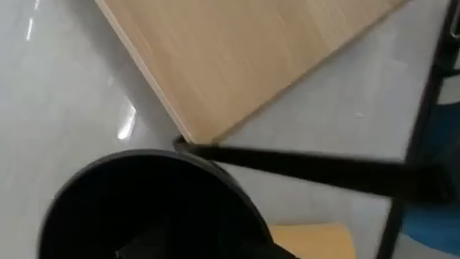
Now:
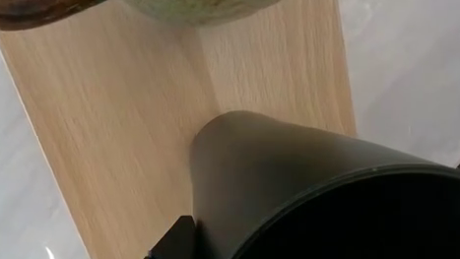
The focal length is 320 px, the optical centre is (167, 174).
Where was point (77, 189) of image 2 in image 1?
[132, 33]
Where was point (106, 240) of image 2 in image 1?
[181, 89]
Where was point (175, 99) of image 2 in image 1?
out of view
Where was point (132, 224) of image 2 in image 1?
[201, 63]
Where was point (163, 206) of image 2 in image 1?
[225, 36]
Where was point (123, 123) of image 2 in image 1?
out of view
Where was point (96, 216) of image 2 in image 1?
[161, 61]
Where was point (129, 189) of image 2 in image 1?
[186, 23]
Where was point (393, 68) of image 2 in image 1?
out of view
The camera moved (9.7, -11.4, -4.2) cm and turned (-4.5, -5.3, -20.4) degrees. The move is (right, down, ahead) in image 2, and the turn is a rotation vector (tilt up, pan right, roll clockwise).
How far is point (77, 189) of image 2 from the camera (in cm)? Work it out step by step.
In image 1: (132, 33)
Lens distortion: small
Without the rotation = (132, 33) rotated by (4.5, 5.3, 20.4) degrees = (218, 4)
Shift in y = 4 - 189 = -185 px
Pixels from centre = 4 - 174 = -170 px
Depth = (focal length × move down - pixels from centre × move ahead) / shift = (320 × (-11.4) - (-170) × (-4.2)) / (-185) = (-3648 - 714) / (-185) = -4362 / (-185) = 23.6 cm
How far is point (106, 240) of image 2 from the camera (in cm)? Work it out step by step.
In image 1: (181, 89)
Lens distortion: small
Without the rotation = (181, 89) rotated by (4.5, 5.3, 20.4) degrees = (245, 77)
Shift in y = 77 - 240 = -163 px
Pixels from centre = 77 - 174 = -97 px
Depth = (focal length × move down - pixels from centre × move ahead) / shift = (320 × (-11.4) - (-97) × (-4.2)) / (-163) = (-3648 - 407.4) / (-163) = -4055.4 / (-163) = 24.9 cm
